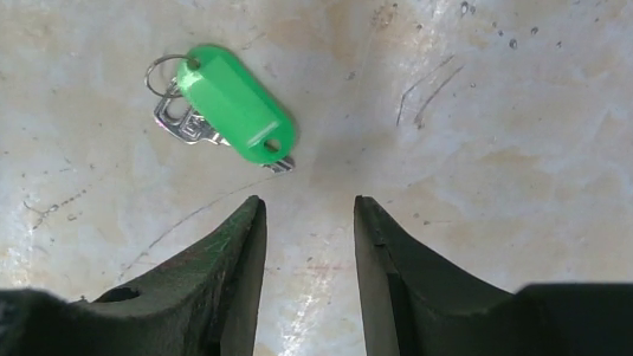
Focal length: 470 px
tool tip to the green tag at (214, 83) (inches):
2
